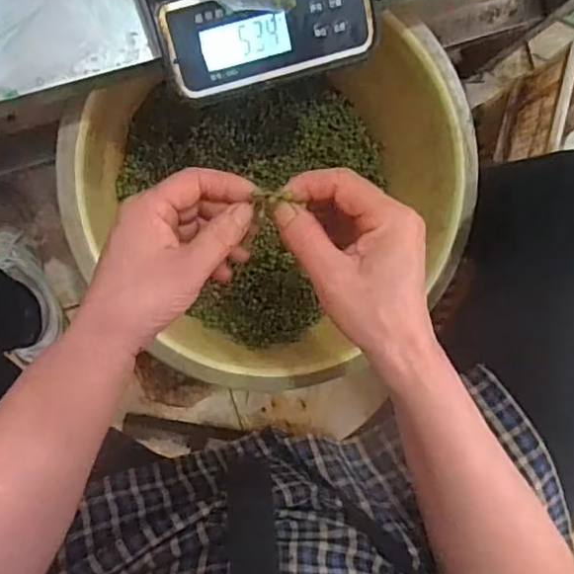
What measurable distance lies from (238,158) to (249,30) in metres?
0.231

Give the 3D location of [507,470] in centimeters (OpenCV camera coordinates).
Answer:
(12.8, 10.9, 35.4)

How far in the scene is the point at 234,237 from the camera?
0.362 meters

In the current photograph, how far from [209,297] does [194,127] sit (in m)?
0.177

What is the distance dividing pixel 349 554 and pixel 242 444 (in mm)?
140

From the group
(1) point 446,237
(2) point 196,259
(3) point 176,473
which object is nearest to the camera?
(2) point 196,259

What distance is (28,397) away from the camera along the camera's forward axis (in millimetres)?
328

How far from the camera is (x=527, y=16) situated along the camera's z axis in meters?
0.753

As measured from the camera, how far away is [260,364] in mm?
571

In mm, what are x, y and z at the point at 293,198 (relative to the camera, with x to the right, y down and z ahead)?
(3, -52, 364)

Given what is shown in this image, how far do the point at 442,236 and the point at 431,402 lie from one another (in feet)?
0.909

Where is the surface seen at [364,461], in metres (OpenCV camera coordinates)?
(0.058, 0.136, 0.459)

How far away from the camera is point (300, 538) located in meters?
0.394

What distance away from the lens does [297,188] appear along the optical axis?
36.3cm

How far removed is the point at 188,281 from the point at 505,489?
219 millimetres

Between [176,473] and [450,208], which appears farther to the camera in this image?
[450,208]

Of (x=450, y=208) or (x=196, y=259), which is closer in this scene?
(x=196, y=259)

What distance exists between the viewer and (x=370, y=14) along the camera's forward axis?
1.423ft

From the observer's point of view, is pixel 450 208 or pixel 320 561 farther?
pixel 450 208

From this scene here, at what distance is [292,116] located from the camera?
65.2cm

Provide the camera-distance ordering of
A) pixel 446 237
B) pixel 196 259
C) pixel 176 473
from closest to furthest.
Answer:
pixel 196 259 < pixel 176 473 < pixel 446 237

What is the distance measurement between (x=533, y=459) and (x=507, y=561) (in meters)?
0.096

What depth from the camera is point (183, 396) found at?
0.681 meters
